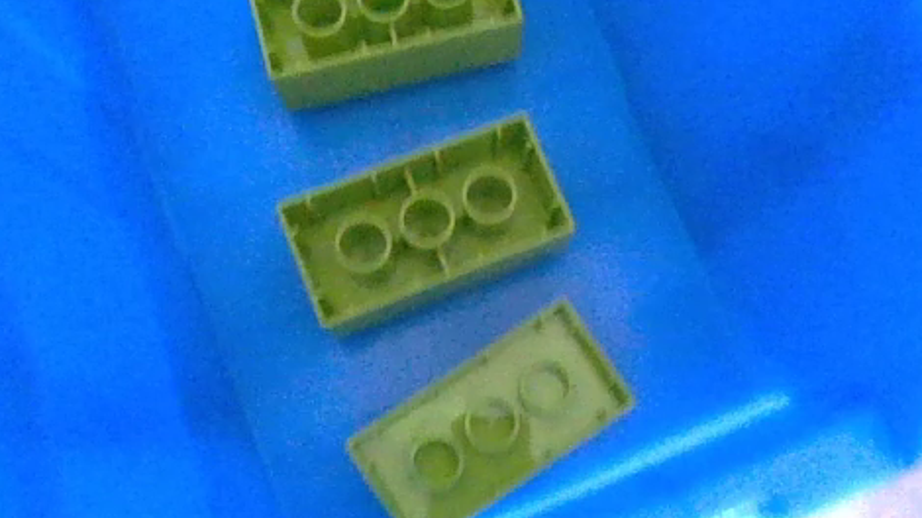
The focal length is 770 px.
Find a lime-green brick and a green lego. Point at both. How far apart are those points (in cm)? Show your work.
Lime-green brick: at (540, 391), depth ≈ 19.0 cm
Green lego: at (377, 10), depth ≈ 19.9 cm
Gap across the image ≈ 10.7 cm
Depth gap = 19.9 − 19.0 = 0.9 cm
Straight-line distance = √(gap across the image² + depth gap²) = √(10.7² + 0.9²) = 10.7 cm
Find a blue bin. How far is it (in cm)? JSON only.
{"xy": [840, 106], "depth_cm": 12.9}
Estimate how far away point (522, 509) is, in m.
0.187
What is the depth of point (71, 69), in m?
0.172
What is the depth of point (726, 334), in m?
0.201
